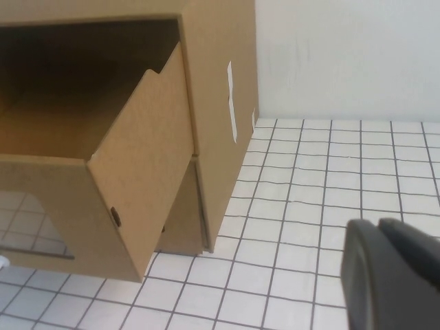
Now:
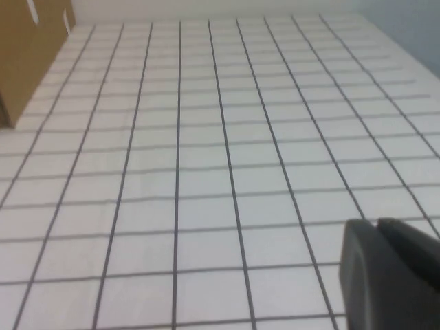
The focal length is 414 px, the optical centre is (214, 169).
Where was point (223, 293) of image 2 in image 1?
out of view
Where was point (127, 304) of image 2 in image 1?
out of view
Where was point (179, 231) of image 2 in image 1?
out of view
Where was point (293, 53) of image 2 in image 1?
out of view
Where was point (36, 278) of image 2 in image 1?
out of view
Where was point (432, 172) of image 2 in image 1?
out of view
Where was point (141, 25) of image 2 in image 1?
[321, 122]
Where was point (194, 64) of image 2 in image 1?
[377, 185]
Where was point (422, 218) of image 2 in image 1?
out of view
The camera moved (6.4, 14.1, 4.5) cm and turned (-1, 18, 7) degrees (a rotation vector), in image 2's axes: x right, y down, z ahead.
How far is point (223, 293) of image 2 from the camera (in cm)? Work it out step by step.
Same point in image 1: out of view, so can't triangulate
Depth by eye ≈ 27.2 cm
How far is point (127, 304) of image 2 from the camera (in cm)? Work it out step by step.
Same point in image 1: out of view, so can't triangulate
Depth by eye ≈ 26.6 cm
